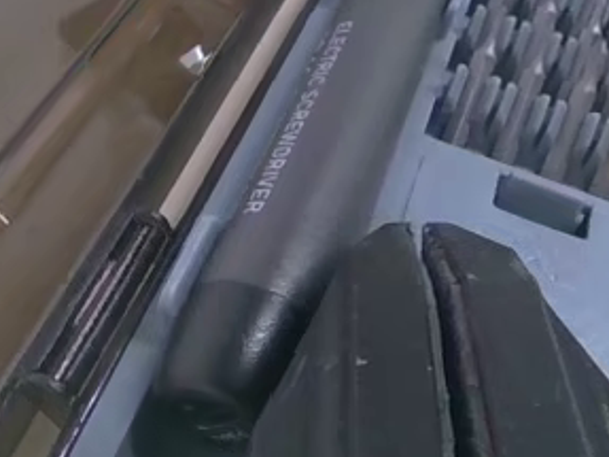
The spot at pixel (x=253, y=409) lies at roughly 9.1 cm from the camera.
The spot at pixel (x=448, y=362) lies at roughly 6.9 cm from the camera.
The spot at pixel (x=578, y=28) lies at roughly 14.6 cm from the camera.
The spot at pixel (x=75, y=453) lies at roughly 9.1 cm from the camera.
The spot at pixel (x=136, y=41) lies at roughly 15.0 cm from the camera.
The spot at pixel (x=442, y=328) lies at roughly 7.3 cm from the camera.
